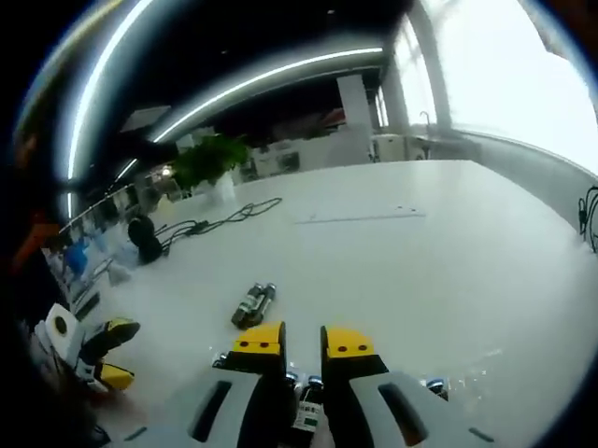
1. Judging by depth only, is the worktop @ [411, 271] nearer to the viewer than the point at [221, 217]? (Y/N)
Y
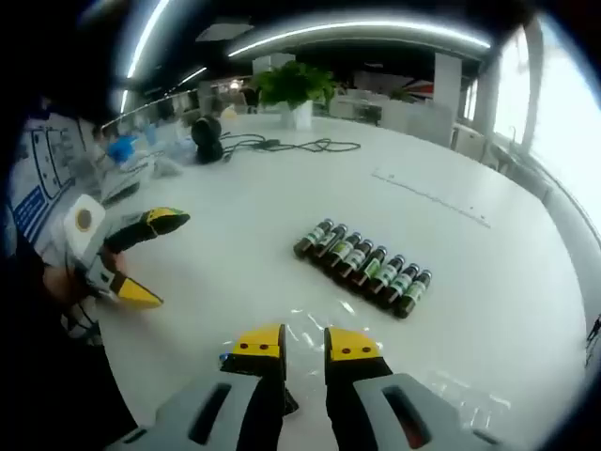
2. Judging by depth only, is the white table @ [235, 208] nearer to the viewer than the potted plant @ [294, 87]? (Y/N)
Y
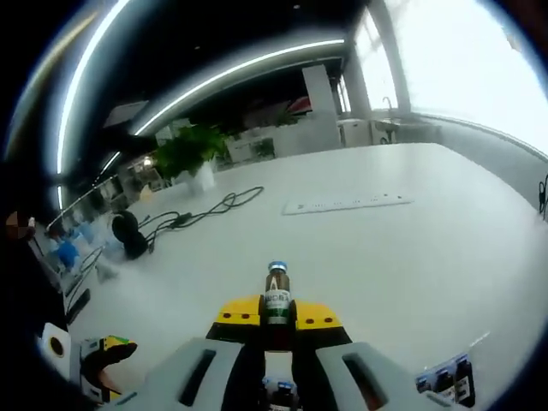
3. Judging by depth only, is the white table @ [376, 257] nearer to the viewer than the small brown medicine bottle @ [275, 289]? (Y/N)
N
